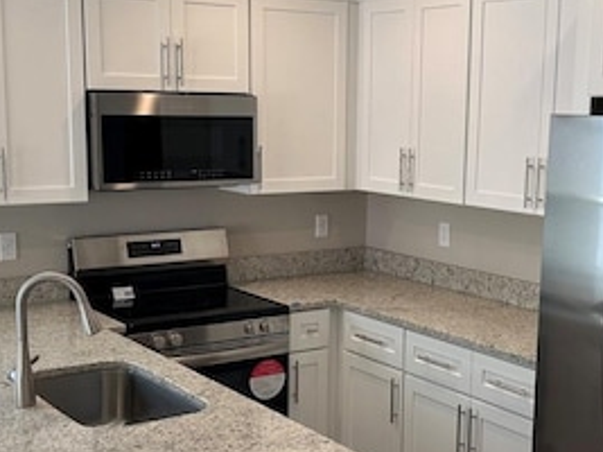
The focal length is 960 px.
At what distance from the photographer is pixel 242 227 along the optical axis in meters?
4.58

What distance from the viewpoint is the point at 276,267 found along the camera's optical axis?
4665 mm

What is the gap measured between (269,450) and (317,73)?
7.98 feet

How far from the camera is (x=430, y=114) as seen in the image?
405cm

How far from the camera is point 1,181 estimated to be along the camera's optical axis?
365 centimetres

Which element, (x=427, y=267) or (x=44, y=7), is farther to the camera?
(x=427, y=267)

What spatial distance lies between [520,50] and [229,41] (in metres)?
1.23

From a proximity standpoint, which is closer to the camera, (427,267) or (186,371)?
(186,371)

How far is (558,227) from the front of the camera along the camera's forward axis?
9.61 feet

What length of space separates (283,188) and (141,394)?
1554 millimetres

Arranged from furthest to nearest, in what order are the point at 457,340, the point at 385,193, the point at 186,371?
the point at 385,193, the point at 457,340, the point at 186,371

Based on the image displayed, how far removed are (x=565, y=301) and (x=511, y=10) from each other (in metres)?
1.27

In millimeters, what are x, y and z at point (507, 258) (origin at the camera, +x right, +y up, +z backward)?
(895, -143, -4132)

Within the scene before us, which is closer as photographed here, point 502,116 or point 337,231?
point 502,116

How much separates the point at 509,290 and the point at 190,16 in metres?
1.76

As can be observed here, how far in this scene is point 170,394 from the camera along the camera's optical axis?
9.20 feet

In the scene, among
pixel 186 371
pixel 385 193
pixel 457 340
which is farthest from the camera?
pixel 385 193

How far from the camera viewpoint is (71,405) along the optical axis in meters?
2.99

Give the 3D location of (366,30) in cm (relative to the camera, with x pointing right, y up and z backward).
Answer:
(30, 88, -438)

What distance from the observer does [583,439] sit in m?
2.89

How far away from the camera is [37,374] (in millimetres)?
2921

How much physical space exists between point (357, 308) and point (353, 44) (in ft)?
4.07

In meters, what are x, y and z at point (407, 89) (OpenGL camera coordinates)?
(0.46, 0.59, -4.16)
